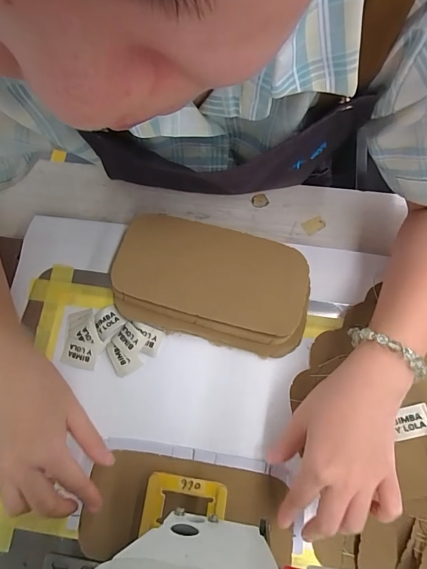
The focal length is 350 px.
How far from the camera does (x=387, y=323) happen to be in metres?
0.292

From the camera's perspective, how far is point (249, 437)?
33.2 cm

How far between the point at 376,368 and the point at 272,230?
0.659 feet

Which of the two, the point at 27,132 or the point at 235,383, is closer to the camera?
the point at 27,132

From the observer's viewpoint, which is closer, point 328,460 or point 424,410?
point 328,460

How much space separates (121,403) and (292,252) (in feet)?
0.759

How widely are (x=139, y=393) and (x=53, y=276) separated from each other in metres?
0.161

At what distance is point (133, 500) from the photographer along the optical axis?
1.072 ft

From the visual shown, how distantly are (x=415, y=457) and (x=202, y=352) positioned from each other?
0.217m

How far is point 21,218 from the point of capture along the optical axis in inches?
17.00

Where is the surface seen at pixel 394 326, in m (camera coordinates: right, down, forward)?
(0.150, 0.034, 0.287)

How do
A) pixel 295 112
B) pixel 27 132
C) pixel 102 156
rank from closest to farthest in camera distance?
pixel 295 112 < pixel 27 132 < pixel 102 156

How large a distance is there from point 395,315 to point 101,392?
28.6 centimetres

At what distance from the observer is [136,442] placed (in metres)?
0.338

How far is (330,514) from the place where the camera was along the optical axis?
264 mm

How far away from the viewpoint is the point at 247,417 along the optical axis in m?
0.338

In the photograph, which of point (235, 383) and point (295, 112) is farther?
point (235, 383)

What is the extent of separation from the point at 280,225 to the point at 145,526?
0.330 meters

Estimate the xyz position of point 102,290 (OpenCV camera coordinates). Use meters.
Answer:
(-0.121, 0.006, 0.379)

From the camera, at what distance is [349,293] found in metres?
0.370

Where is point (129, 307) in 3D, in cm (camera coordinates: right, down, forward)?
(-8.8, 2.4, 36.0)

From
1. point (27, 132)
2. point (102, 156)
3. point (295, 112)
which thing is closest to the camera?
point (295, 112)

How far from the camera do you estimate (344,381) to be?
0.278 metres
